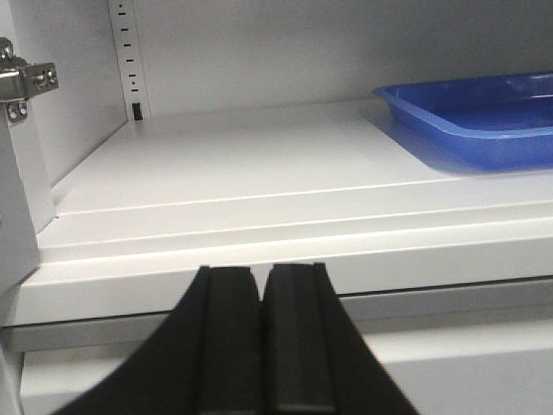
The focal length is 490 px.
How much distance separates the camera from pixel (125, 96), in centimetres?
65.5
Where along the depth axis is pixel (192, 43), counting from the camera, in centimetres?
64.3
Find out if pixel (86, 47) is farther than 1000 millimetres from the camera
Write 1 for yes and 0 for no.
0
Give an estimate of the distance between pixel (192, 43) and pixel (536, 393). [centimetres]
54.5
